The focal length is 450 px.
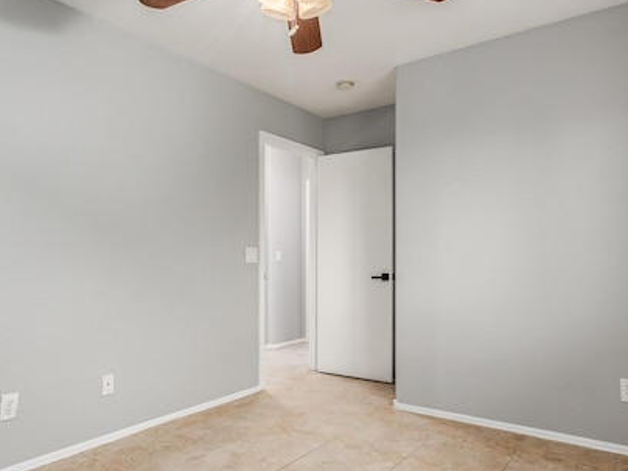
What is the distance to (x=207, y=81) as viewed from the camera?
133 inches

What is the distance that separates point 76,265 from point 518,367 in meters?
2.69

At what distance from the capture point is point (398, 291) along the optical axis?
3.23 meters

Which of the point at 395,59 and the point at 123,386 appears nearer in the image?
the point at 123,386

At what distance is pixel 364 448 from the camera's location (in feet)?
8.23

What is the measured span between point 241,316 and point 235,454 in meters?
1.27

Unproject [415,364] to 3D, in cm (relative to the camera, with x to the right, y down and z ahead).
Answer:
(72, 92, 314)

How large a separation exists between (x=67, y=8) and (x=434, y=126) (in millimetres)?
2316

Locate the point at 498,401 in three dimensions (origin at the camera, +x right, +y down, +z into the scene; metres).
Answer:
(1.17, 1.06, 2.80)

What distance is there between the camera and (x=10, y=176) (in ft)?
7.62

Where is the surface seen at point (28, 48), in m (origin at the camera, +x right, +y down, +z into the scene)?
(-1.48, -0.96, 2.43)

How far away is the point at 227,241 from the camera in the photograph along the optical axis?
346cm

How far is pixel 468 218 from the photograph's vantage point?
117 inches

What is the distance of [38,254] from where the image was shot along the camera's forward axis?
241cm

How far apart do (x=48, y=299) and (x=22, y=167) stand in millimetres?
699

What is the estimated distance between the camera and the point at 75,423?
2.50 m

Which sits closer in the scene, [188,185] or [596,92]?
[596,92]

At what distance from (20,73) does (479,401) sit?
3.23 metres

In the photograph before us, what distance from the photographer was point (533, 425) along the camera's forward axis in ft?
8.76

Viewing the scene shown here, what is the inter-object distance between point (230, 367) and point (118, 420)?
3.00ft
